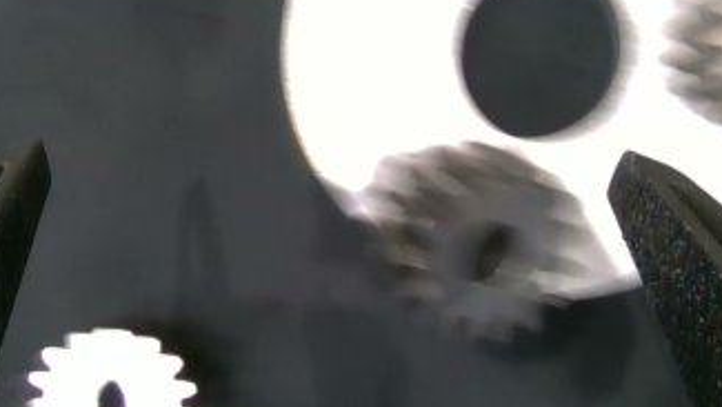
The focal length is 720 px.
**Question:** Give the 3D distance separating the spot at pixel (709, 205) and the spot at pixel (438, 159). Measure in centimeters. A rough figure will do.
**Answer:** About 8cm.

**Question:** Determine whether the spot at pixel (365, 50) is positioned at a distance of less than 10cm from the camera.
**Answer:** no

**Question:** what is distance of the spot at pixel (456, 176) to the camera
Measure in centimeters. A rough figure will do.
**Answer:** 17cm or so.

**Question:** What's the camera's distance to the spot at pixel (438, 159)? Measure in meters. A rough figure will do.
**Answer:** 0.19m.

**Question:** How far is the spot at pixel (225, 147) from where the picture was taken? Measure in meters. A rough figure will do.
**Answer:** 0.22m.

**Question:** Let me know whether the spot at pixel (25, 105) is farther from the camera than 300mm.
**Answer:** no

